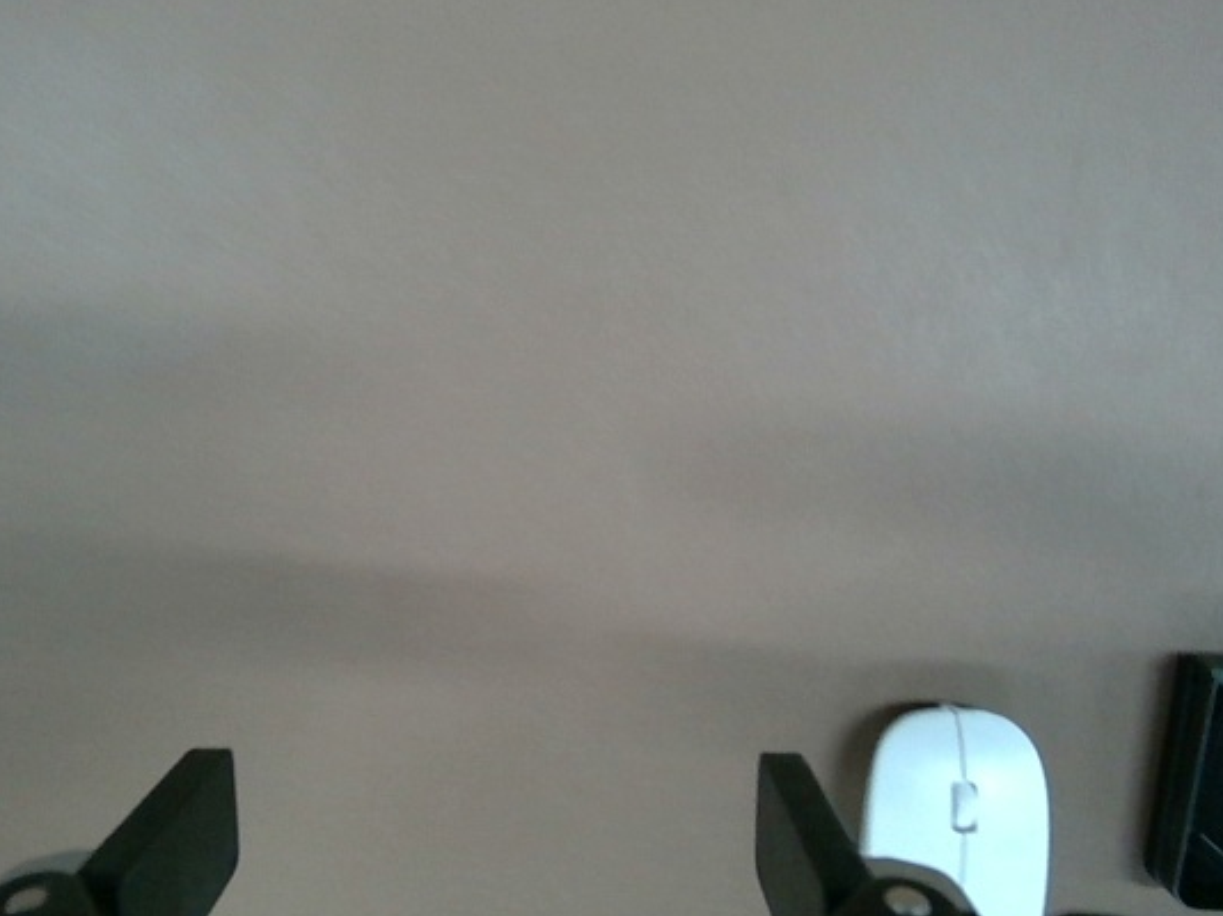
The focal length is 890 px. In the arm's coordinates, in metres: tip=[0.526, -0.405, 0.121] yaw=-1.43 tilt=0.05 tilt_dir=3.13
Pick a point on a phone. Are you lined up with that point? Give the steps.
Phone: pixel (1221, 779)
Going straight down, the gripper lands at: (523, 608)
Gap right in the image ≈ 0.223 m
Gap up in the image ≈ -0.057 m
Image right, in the arm's axes = (cos(yaw), sin(yaw)) = (cos(-1.43), sin(-1.43)) = (0.140, -0.990)
Image up, in the arm's axes = (-sin(yaw), cos(yaw)) = (0.990, 0.140)
Move = gap right × image right + gap up × image up = 0.223 × (0.140, -0.990) + (-0.057) × (0.990, 0.140) = (-0.025, -0.229) m
Goal = tip + move = (0.526, -0.405) + (-0.025, -0.229) = (0.501, -0.634) m
Length of the move = √((-0.025)² + (-0.229)²) = 0.230 m
Lined up (within 0.02 m)? 0.230 ≥ 0.02, so no
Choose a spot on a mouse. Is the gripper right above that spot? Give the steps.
Mouse: pixel (956, 814)
Going straight down, the gripper lands at: (523, 608)
Gap right in the image ≈ 0.136 m
Gap up in the image ≈ -0.064 m
Image right, in the arm's axes = (cos(yaw), sin(yaw)) = (cos(-1.43), sin(-1.43)) = (0.140, -0.990)
Image up, in the arm's axes = (-sin(yaw), cos(yaw)) = (0.990, 0.140)
Move = gap right × image right + gap up × image up = 0.136 × (0.140, -0.990) + (-0.064) × (0.990, 0.140) = (-0.044, -0.144) m
Goal = tip + move = (0.526, -0.405) + (-0.044, -0.144) = (0.482, -0.549) m
Length of the move = √((-0.044)² + (-0.144)²) = 0.151 m
Lined up (within 0.02 m)? 0.151 ≥ 0.02, so no
